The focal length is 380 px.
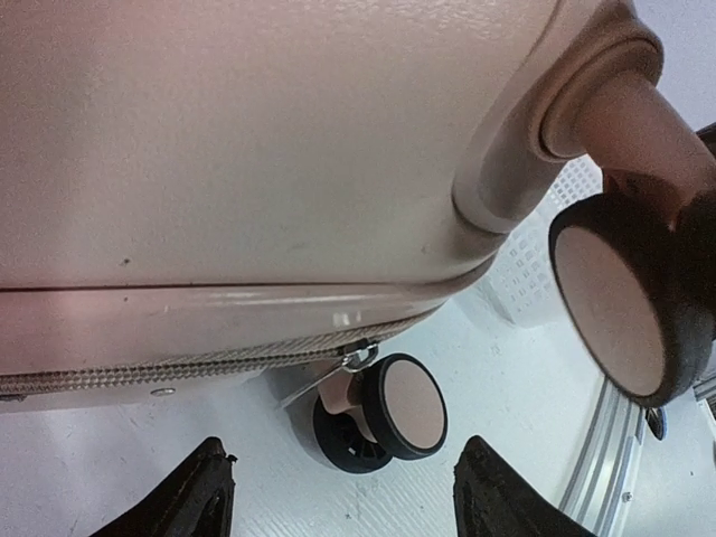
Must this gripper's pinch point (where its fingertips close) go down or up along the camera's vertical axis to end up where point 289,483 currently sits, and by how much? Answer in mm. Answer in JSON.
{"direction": "down", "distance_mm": 61}

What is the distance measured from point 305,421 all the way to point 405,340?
97 mm

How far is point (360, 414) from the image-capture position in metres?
0.175

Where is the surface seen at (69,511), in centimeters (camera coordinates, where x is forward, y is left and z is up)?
(11.3, 12.4, -11.1)

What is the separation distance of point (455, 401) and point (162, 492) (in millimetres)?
228

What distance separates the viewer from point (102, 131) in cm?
3.8

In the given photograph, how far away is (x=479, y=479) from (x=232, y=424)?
0.139 meters

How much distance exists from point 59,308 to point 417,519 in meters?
0.220

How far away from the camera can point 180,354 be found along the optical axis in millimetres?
67

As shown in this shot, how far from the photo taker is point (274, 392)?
199 millimetres

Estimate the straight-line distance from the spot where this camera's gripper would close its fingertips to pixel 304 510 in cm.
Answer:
10.7

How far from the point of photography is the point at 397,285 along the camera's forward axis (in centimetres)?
8.6

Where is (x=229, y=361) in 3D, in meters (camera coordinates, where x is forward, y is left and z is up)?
(0.076, 0.025, -0.021)

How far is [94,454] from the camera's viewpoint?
0.134 m

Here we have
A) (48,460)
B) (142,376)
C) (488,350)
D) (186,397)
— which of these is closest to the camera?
(142,376)

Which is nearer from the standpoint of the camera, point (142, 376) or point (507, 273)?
point (142, 376)

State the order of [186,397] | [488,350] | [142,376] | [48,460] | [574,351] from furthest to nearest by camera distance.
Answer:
[574,351] → [488,350] → [186,397] → [48,460] → [142,376]

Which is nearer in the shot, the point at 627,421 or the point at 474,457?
the point at 474,457

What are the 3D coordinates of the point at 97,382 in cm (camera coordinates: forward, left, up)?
(6.1, 4.9, -2.3)

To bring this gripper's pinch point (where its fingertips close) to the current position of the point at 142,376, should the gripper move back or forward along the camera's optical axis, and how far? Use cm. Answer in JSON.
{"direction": "back", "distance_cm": 2.7}

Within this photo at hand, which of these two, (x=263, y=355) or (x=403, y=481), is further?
(x=403, y=481)

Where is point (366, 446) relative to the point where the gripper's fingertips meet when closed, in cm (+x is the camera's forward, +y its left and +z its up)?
(8.9, -1.0, -4.3)

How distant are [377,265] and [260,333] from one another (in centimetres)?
2.7

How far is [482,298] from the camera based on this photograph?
33.3 centimetres

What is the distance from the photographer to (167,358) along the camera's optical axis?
0.219 ft

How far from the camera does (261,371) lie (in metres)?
0.200

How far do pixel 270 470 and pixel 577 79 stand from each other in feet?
0.657
